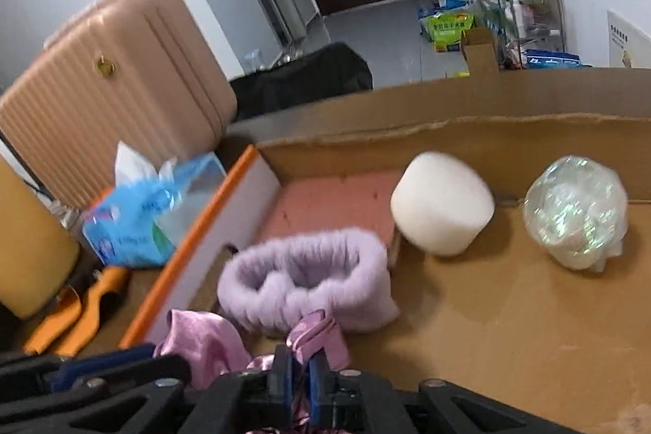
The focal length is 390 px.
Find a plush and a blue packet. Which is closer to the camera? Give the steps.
Plush: pixel (272, 282), depth ≈ 20.6 cm
Blue packet: pixel (141, 221), depth ≈ 32.9 cm
Comparison: 20.6 < 32.9
Closer to the camera: plush
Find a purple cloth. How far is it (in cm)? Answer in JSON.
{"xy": [206, 339], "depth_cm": 17.7}
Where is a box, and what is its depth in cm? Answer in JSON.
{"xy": [613, 356], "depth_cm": 15.1}
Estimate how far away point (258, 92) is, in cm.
105.2
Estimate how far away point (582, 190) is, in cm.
16.0
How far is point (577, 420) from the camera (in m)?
0.142
